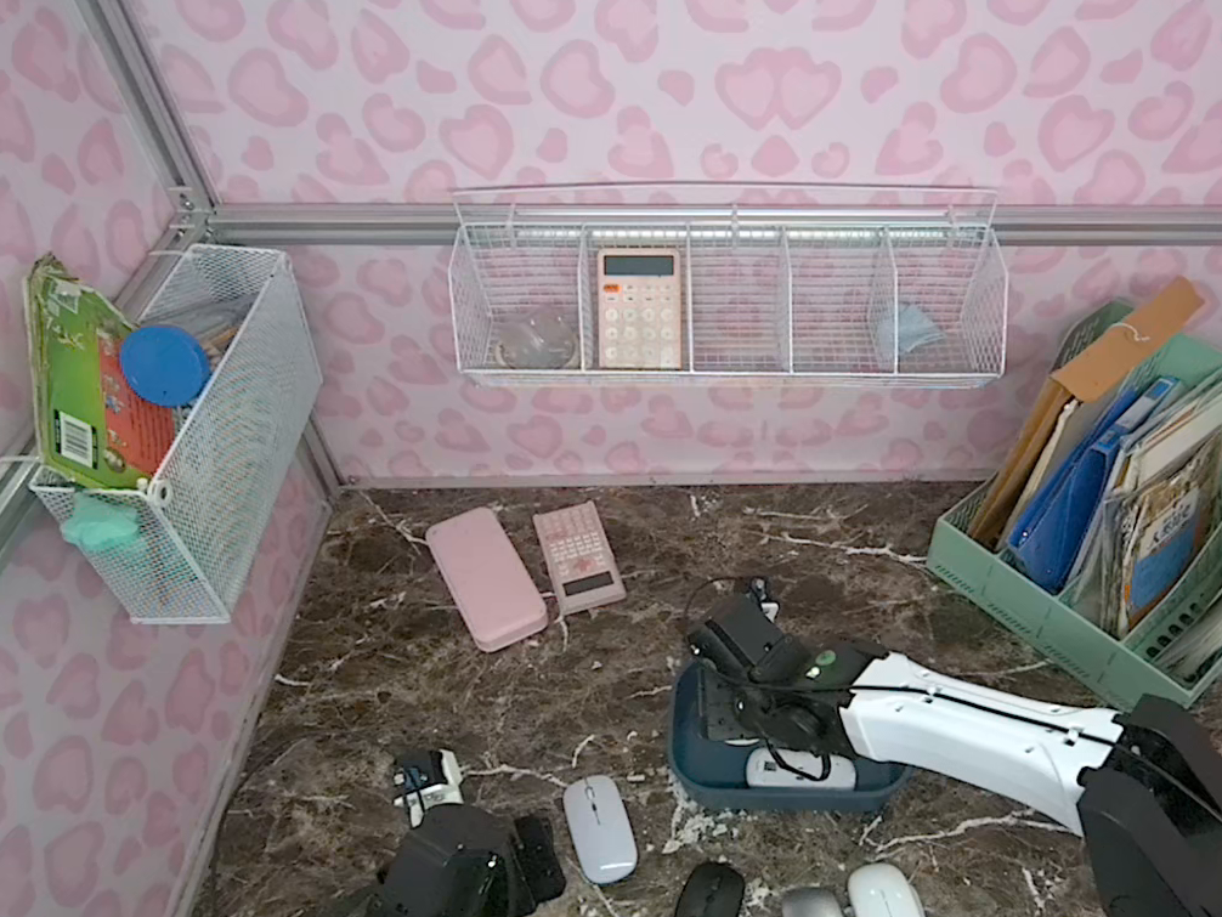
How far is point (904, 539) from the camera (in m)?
1.163
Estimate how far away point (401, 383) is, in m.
1.153
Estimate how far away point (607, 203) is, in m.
0.975
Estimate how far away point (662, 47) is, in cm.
86.4
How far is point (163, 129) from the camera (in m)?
0.869
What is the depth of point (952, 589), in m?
1.111
